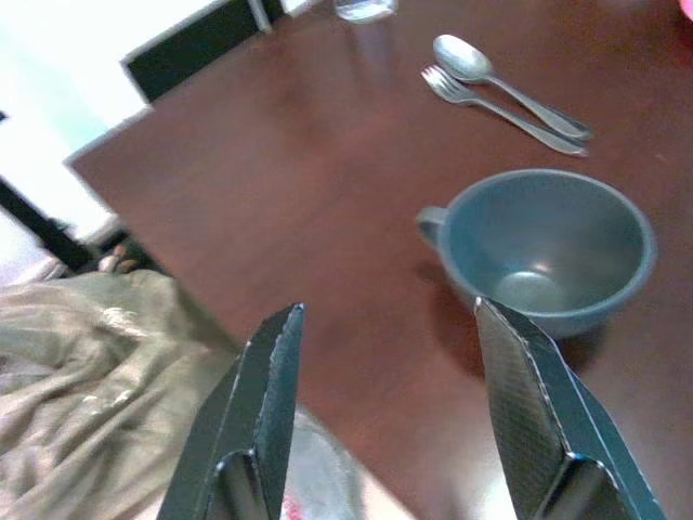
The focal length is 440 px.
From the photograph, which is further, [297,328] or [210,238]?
[210,238]

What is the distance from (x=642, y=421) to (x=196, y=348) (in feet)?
1.99

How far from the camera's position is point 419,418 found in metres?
0.24

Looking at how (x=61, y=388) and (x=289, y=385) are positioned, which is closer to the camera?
(x=289, y=385)

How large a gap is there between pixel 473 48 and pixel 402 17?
0.13 m

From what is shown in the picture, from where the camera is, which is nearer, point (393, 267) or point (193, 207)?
point (393, 267)

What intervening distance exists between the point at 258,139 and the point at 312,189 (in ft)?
0.36

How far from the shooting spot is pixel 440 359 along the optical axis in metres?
0.25

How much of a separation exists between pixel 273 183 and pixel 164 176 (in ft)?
0.43

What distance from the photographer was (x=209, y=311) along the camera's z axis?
1.060 ft

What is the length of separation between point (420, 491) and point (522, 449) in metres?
0.16

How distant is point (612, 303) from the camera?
0.638 ft

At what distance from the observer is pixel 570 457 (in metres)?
0.06

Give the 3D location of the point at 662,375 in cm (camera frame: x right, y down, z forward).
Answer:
(16.0, 6.0, 22.8)

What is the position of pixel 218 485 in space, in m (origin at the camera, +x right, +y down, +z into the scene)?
(-0.019, 0.033, 0.064)

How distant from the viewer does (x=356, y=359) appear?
0.27 m

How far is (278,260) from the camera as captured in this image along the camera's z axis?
33.4 centimetres

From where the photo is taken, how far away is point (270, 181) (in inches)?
15.65

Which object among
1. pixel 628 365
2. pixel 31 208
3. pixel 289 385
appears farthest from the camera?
pixel 31 208

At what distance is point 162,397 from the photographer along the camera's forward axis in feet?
2.08

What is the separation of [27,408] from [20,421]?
0.02 meters

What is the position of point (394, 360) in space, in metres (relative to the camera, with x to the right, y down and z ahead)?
(0.025, 0.059, 0.259)

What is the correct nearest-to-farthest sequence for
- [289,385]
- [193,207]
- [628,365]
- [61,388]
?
[289,385] → [628,365] → [193,207] → [61,388]
